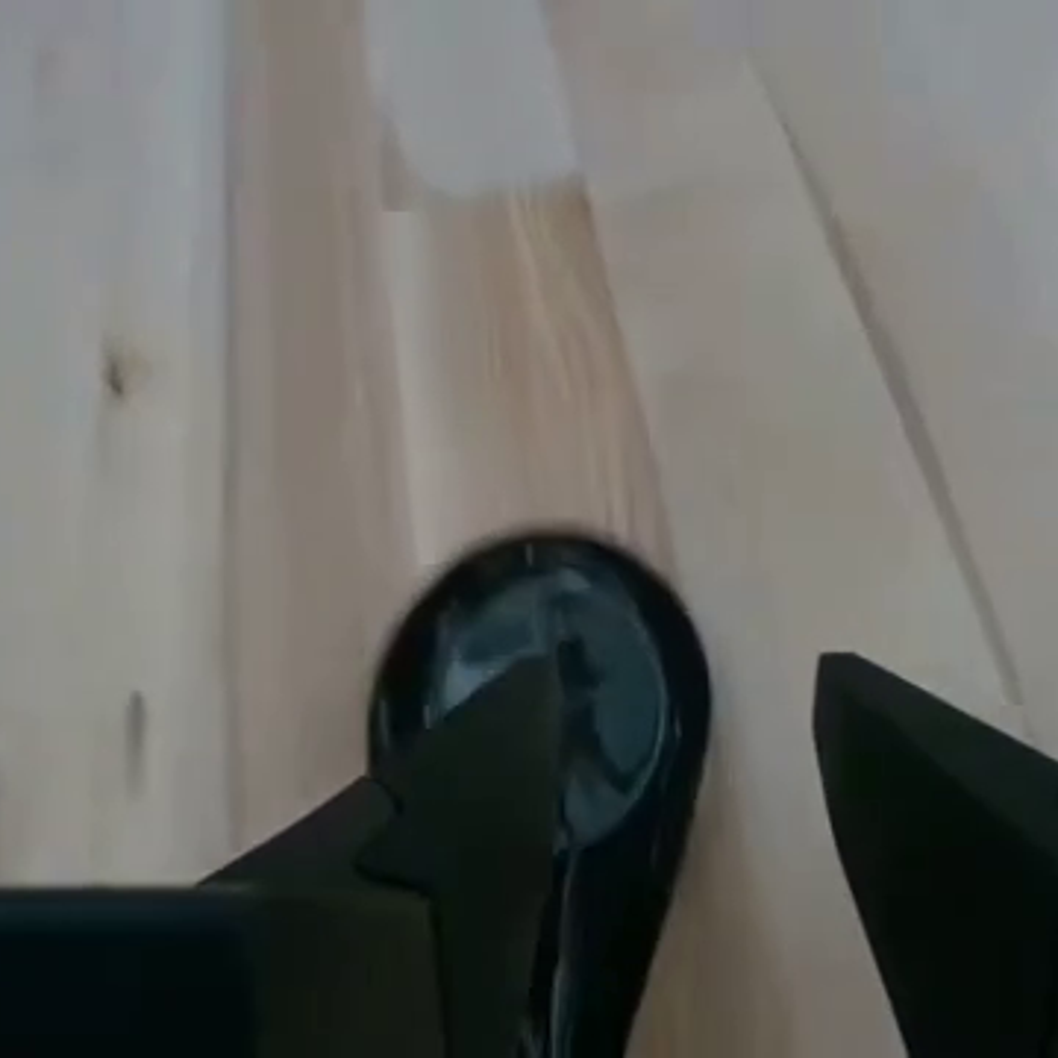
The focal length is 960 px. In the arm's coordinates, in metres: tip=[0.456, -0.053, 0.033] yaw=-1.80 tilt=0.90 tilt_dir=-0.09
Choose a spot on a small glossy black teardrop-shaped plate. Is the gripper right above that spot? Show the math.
Small glossy black teardrop-shaped plate: at (551, 598)
Where the gripper would land: (720, 794)
Error right in the picture ≈ -0.023 m
Error up in the picture ≈ 0.027 m
Picture right, in the arm's axes = (cos(yaw), sin(yaw)) = (cos(-1.80), sin(-1.80)) = (-0.227, -0.974)
Picture up, in the arm's axes = (-sin(yaw), cos(yaw)) = (0.974, -0.227)
Move = error right × picture right + error up × picture up = -0.023 × (-0.227, -0.974) + 0.027 × (0.974, -0.227) = (0.032, 0.016) m
New position = tip + move = (0.456, -0.053) + (0.032, 0.016) = (0.488, -0.037) m
Distance to move = √(0.032² + 0.016²) = 0.036 m
Lined up (within 0.02 m)? 0.036 ≥ 0.02, so no
